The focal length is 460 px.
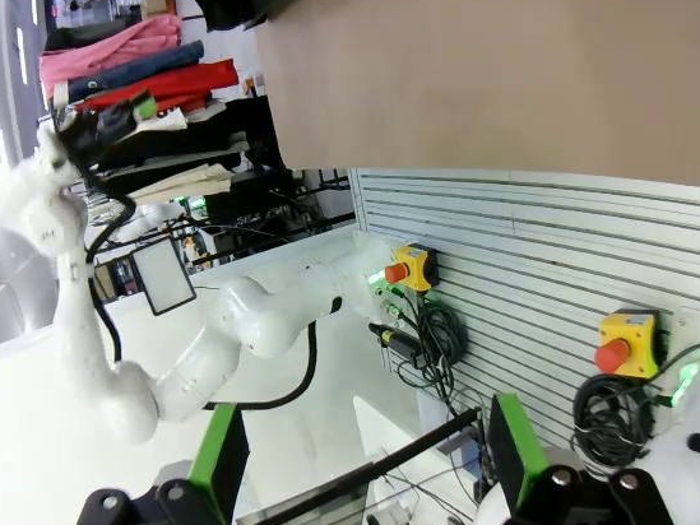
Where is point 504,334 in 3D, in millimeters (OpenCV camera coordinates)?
(287, 134, 824)

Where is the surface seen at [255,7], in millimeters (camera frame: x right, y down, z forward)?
(-190, -510, 816)

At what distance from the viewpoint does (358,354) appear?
1328mm

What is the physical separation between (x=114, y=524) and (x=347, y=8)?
0.763 m

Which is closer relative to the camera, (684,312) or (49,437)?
(684,312)

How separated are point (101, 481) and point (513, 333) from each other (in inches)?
45.78

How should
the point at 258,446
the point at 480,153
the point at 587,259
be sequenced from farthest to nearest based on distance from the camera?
the point at 258,446 → the point at 587,259 → the point at 480,153

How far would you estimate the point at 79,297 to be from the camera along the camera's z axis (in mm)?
706

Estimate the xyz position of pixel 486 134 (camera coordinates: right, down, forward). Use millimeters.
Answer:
(165, -157, 532)

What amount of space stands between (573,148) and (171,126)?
1810mm

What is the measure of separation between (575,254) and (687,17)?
40.8 cm

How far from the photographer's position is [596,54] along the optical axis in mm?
366

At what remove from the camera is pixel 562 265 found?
2.147 feet

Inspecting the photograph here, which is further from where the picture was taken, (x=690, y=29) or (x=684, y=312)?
(x=684, y=312)

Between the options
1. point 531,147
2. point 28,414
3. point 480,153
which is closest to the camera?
point 531,147

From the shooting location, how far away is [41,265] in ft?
14.960

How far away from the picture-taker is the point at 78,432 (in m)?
1.058

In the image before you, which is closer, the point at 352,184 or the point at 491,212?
the point at 491,212

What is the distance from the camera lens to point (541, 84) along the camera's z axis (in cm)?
43.7

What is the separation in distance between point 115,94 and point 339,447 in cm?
170.3

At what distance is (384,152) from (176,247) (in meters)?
0.726

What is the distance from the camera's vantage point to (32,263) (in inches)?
168.04

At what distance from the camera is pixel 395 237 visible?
1.053 m
